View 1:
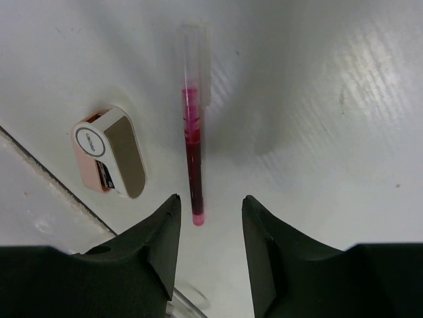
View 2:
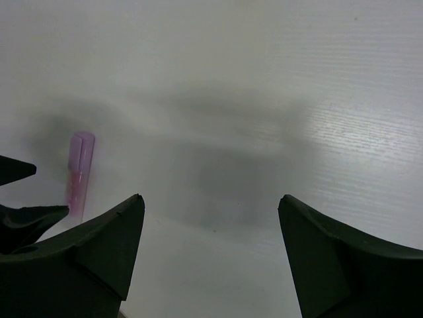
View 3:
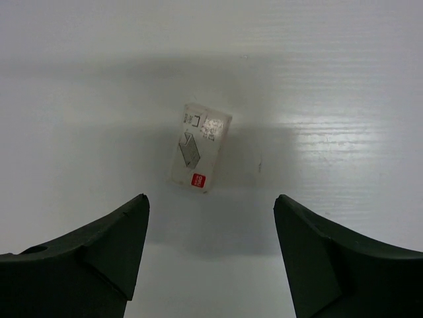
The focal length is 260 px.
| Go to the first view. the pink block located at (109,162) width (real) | 43 millimetres |
